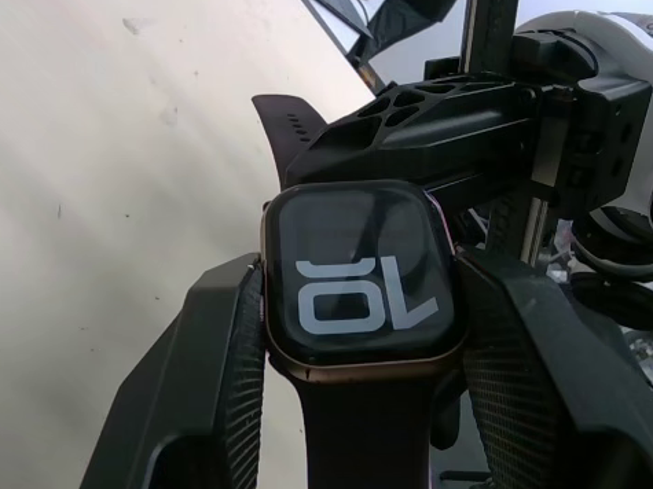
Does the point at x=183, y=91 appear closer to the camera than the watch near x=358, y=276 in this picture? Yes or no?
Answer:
No
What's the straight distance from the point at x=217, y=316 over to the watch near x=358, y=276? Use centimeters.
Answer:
~2.7 cm
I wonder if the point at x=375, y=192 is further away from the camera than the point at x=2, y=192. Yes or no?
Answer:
No
